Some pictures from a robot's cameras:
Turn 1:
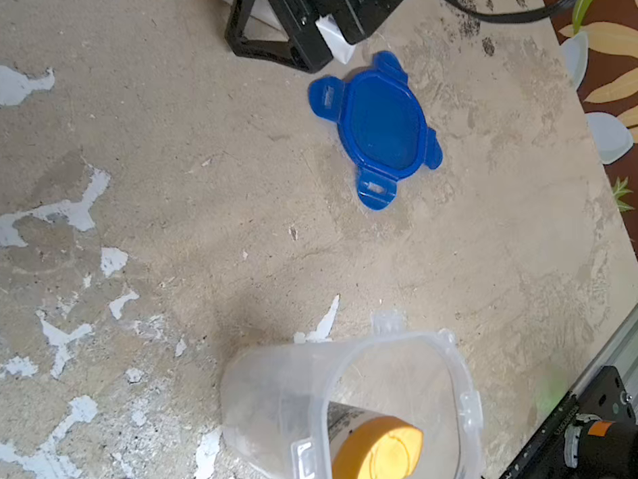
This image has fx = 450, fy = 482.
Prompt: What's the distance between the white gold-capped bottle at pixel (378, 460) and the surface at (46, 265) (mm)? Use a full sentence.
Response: From the white gold-capped bottle at pixel (378, 460) to the surface at (46, 265) it is 190 millimeters.

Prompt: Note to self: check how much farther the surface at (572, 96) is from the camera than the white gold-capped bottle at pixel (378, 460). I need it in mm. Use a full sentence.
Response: In this image, the surface at (572, 96) is behind the white gold-capped bottle at pixel (378, 460) by roughly 340 millimeters.

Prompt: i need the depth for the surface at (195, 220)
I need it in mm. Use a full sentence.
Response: The camera depth at the surface at (195, 220) is 289 millimeters.

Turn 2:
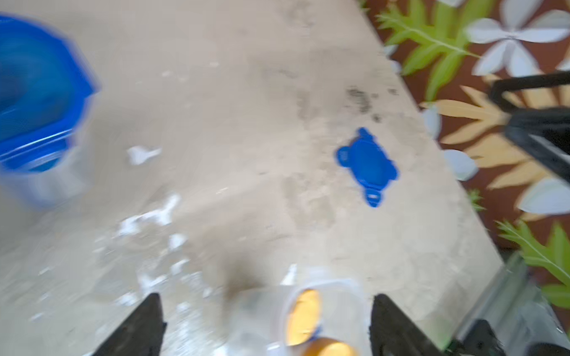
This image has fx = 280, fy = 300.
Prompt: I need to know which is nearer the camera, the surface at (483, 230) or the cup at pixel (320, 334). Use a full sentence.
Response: In this photo, of the surface at (483, 230) and the cup at pixel (320, 334), the one closer to the camera is the cup at pixel (320, 334).

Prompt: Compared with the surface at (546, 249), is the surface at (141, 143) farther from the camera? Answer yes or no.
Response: no

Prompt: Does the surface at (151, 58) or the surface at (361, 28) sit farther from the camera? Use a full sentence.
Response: Of the pair the surface at (151, 58) and the surface at (361, 28), the one farther out is the surface at (361, 28).

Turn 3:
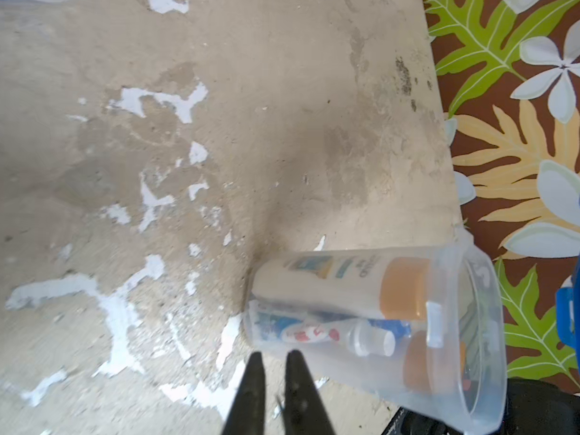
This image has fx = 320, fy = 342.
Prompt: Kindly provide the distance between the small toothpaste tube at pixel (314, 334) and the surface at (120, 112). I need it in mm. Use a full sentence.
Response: The distance separating the small toothpaste tube at pixel (314, 334) and the surface at (120, 112) is roughly 162 millimeters.

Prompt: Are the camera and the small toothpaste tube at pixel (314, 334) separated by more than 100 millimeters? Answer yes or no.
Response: yes

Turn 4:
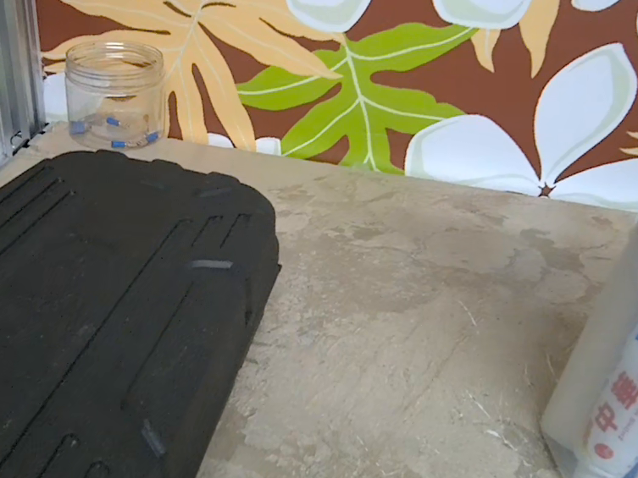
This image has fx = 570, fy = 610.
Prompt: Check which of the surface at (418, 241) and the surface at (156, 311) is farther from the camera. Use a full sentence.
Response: Between the surface at (418, 241) and the surface at (156, 311), the greater distance from the camera belongs to the surface at (418, 241).

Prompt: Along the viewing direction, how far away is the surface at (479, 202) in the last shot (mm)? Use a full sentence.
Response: The estimated depth of the surface at (479, 202) in the last shot from the camera is 467 millimeters.

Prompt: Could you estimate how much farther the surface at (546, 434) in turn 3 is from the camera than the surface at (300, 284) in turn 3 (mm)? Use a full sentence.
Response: The camera's distance to the surface at (546, 434) in turn 3 is greater than its distance to the surface at (300, 284) in turn 3 by 146 millimeters.

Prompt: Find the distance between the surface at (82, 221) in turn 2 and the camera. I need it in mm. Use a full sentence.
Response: The camera's distance to the surface at (82, 221) in turn 2 comes out to 262 millimeters.

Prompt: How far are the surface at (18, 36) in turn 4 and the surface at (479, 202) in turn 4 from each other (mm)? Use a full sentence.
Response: Measured point to point, the surface at (18, 36) in turn 4 and the surface at (479, 202) in turn 4 are 403 millimeters apart.

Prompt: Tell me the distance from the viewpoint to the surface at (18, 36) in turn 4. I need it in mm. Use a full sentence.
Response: In camera coordinates, the surface at (18, 36) in turn 4 has a depth of 459 millimeters.

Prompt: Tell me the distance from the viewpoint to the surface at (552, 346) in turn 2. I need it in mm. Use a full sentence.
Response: The range from the camera to the surface at (552, 346) in turn 2 is 358 millimeters.

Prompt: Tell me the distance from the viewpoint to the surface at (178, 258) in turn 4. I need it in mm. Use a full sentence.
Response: The camera's distance to the surface at (178, 258) in turn 4 comes out to 234 millimeters.

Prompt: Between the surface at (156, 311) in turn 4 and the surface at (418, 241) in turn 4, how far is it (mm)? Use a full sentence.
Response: The actual distance between the surface at (418, 241) in turn 4 and the surface at (156, 311) in turn 4 is close to 238 millimeters.

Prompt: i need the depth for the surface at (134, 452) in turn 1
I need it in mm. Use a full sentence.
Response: The picture puts the surface at (134, 452) in turn 1 at a depth of 253 millimeters.

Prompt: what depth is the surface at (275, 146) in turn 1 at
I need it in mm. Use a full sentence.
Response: The surface at (275, 146) in turn 1 is at a depth of 323 millimeters.

